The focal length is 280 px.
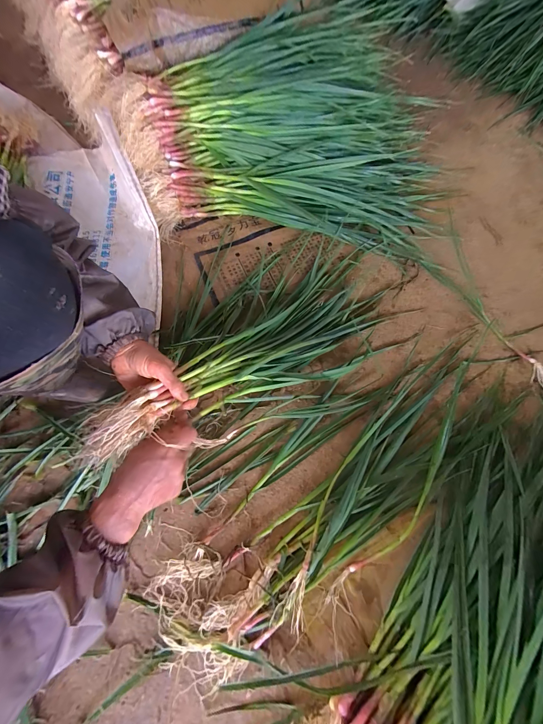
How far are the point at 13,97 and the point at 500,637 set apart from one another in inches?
58.61

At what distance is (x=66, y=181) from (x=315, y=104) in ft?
2.063

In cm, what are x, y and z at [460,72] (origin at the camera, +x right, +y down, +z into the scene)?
(57.1, -87.9, 83.9)

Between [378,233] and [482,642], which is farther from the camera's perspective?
[378,233]

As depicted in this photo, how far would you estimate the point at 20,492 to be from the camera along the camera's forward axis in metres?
0.456

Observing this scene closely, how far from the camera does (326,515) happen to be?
0.464 meters

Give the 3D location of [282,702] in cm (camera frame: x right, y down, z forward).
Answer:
(1.5, 47.9, 40.2)

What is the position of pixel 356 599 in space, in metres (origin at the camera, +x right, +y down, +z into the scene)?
(0.130, 0.365, 0.439)

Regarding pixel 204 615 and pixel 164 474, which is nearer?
pixel 164 474

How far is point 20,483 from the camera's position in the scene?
1.505 feet

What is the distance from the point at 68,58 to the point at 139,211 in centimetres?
40.7

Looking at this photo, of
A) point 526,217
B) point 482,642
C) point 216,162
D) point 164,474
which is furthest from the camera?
point 526,217

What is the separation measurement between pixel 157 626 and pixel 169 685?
74 mm

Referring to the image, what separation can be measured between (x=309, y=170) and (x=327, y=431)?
0.581 meters

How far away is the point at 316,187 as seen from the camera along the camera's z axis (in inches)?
23.91

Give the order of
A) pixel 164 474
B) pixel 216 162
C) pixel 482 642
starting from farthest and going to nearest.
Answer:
1. pixel 216 162
2. pixel 482 642
3. pixel 164 474

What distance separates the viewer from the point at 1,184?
0.734 feet

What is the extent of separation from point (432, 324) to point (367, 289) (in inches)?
6.00

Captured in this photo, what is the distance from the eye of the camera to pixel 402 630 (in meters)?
0.418

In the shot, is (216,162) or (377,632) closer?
(377,632)

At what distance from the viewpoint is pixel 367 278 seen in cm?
61.5

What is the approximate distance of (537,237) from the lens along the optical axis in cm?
68.0

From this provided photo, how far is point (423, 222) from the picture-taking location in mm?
656
